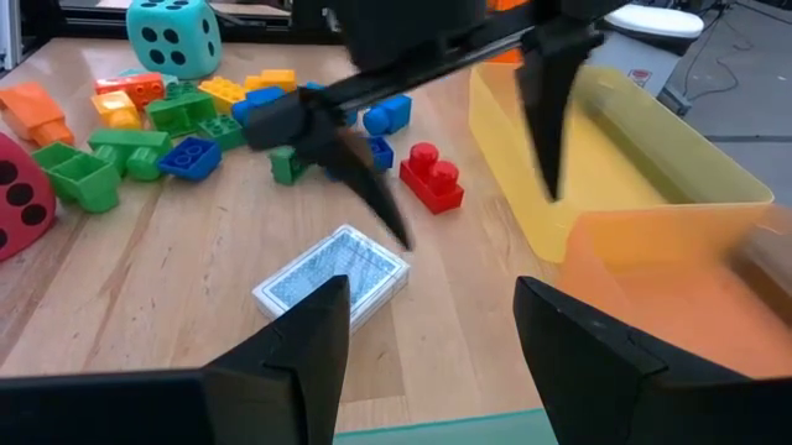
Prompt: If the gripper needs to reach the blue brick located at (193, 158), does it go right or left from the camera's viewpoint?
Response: Left

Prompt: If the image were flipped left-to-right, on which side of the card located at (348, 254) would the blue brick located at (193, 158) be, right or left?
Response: Right

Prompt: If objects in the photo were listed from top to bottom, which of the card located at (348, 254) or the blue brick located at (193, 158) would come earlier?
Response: The blue brick

